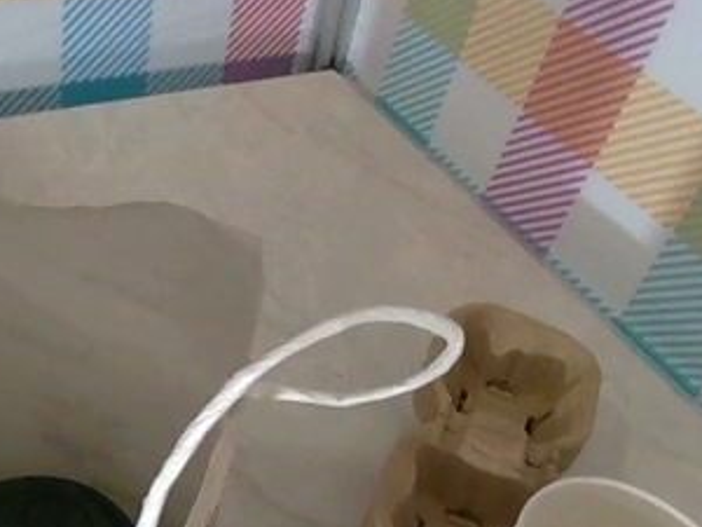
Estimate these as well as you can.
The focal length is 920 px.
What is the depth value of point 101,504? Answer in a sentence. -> That's 13.7in.
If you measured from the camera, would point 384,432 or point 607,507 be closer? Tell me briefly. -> Going with point 607,507.
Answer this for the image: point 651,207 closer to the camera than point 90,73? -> yep
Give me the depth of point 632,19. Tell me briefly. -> Estimated at 27.9in.
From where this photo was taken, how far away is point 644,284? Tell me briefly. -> Depth: 29.4in.
